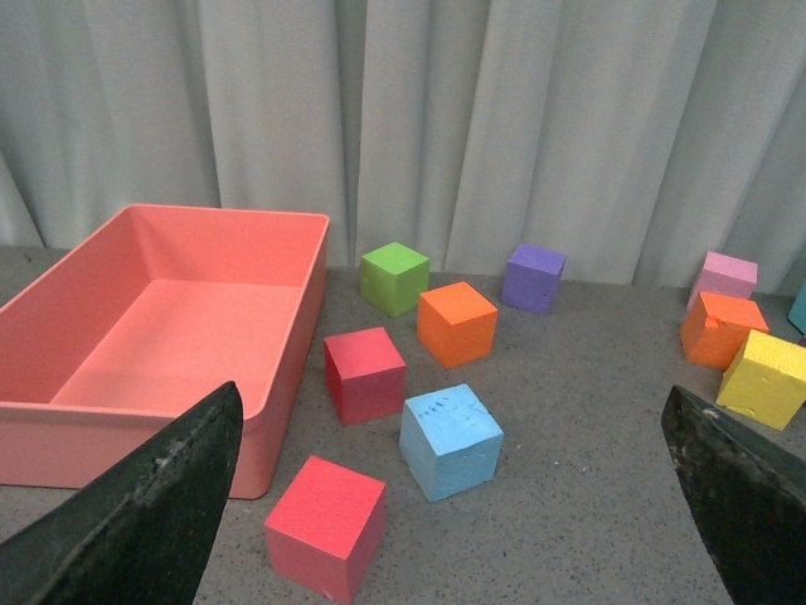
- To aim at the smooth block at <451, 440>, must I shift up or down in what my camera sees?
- Down.
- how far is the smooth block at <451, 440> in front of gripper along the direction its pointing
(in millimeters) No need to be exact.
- 200 mm.
